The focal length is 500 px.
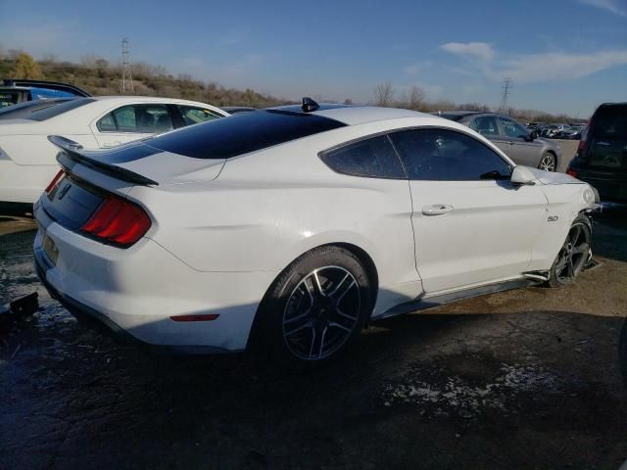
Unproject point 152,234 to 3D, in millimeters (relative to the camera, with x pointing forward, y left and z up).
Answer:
(2256, 727, 2)

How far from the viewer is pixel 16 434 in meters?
2.28

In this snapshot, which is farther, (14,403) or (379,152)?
(379,152)

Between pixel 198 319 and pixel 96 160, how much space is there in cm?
101

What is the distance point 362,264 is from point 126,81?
74709 mm

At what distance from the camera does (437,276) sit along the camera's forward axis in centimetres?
331

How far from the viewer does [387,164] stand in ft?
10.2

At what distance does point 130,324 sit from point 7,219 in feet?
16.0

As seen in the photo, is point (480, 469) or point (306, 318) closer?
point (480, 469)

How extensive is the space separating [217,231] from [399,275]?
1248 millimetres

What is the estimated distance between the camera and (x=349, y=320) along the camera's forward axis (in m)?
2.99

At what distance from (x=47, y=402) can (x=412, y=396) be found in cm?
190

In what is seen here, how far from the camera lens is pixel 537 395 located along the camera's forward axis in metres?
2.79

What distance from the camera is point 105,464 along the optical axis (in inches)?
83.3

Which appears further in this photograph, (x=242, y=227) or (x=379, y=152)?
(x=379, y=152)

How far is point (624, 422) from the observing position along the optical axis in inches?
100

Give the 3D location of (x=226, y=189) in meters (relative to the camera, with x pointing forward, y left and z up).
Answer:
(2.48, 0.43, 0.23)

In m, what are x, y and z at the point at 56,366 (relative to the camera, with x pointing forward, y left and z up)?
(2.87, 1.48, -0.76)

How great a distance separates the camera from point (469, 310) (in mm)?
3982

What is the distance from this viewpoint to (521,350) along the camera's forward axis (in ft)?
10.9

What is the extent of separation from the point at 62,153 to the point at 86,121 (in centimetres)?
311

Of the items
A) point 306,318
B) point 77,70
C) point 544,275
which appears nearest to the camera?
point 306,318

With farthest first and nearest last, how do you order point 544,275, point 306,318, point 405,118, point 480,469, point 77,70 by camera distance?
point 77,70 > point 544,275 > point 405,118 > point 306,318 > point 480,469
